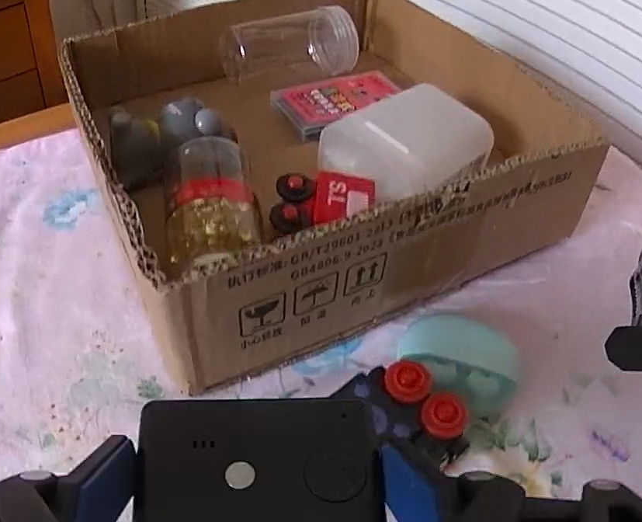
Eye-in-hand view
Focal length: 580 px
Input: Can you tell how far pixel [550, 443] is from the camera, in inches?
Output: 9.6 inches.
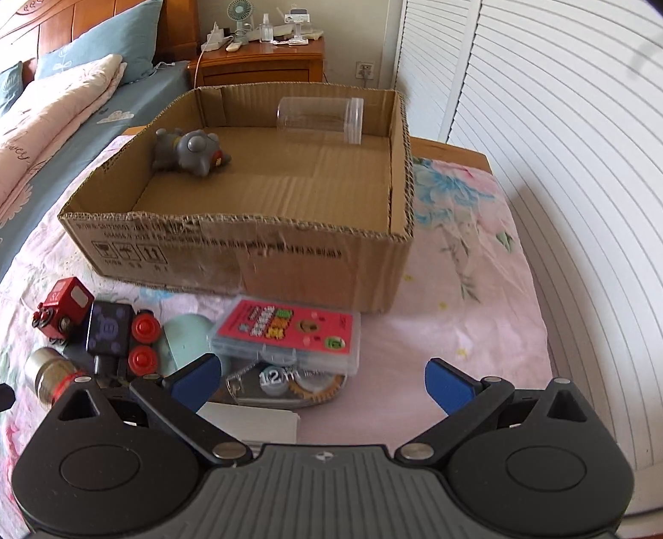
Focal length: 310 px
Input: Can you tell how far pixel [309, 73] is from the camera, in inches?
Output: 37.1 inches.
